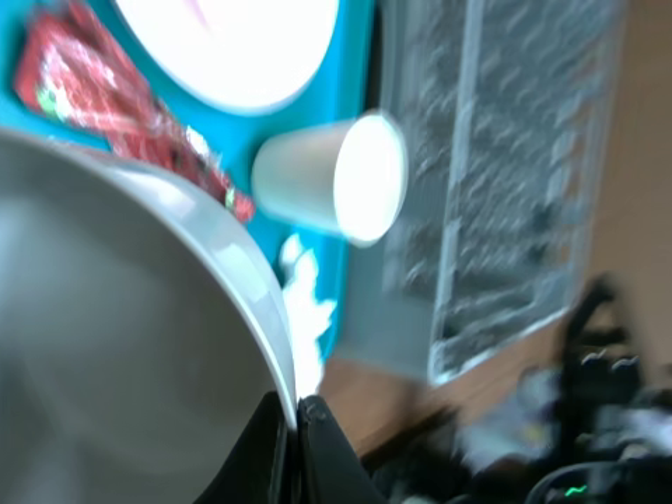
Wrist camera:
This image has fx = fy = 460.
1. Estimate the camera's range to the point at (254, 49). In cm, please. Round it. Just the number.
29
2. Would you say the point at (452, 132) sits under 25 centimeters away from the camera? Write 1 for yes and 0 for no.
0
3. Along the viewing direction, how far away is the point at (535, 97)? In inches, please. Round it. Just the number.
25
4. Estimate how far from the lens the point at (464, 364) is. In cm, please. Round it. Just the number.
41
